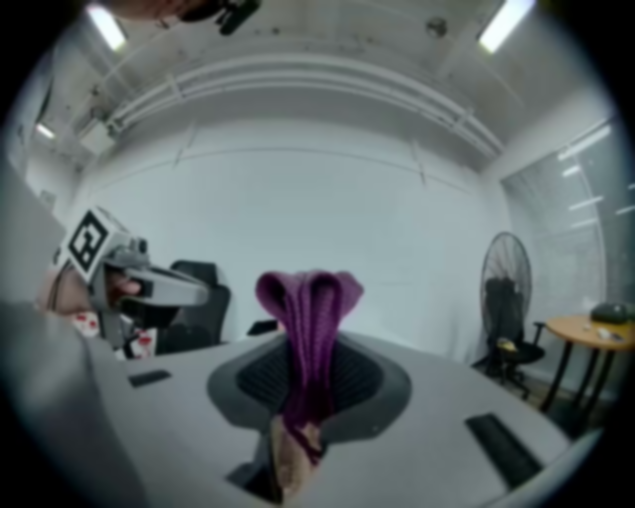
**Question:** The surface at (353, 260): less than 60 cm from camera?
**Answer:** No

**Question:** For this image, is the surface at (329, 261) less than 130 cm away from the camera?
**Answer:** Yes

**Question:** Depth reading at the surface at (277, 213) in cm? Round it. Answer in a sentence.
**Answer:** The distance between the lens and the surface at (277, 213) is 104 cm.

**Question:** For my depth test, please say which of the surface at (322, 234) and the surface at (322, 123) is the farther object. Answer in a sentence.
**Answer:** Ranking the surface at (322, 234) and the surface at (322, 123) by depth, the farther comes out as the surface at (322, 123).

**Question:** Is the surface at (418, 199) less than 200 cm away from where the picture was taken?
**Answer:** Yes

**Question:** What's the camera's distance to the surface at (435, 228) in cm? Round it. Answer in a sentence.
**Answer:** The depth of the surface at (435, 228) is 116 cm.

